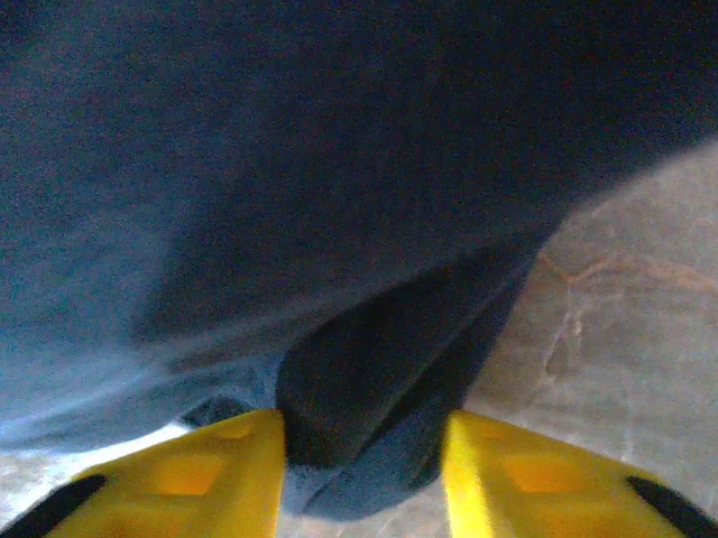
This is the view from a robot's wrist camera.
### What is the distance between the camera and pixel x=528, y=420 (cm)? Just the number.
9.9

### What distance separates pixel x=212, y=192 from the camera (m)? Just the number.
0.098

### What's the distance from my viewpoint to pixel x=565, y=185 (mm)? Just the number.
79

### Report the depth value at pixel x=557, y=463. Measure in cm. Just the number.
7.0

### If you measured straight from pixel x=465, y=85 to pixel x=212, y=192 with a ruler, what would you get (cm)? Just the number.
5.8

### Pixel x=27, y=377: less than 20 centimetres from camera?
yes

